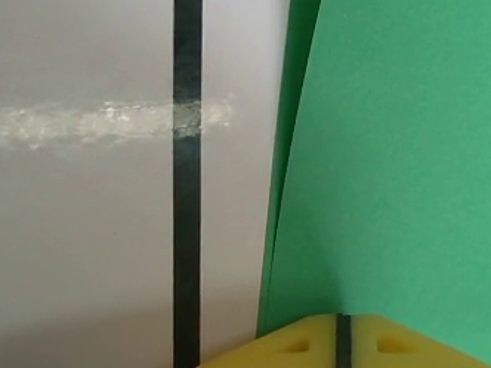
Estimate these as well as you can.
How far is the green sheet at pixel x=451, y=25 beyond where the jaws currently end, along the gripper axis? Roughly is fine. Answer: 1 inch.
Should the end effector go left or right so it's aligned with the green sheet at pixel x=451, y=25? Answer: Right.
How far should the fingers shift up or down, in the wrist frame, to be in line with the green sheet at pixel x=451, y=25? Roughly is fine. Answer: 2 inches up.
